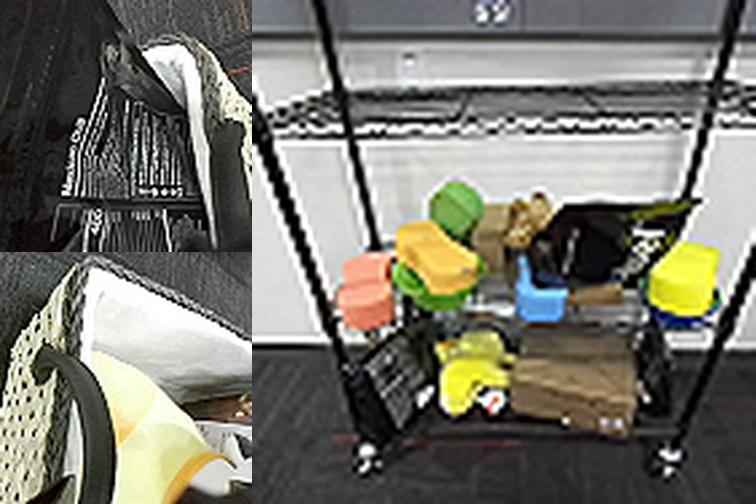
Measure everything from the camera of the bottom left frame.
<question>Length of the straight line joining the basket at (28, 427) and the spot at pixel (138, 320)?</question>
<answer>5.4 in</answer>
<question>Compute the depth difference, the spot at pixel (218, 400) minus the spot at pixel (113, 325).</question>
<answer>5.2 in</answer>
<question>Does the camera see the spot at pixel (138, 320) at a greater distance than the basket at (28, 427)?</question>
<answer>yes</answer>
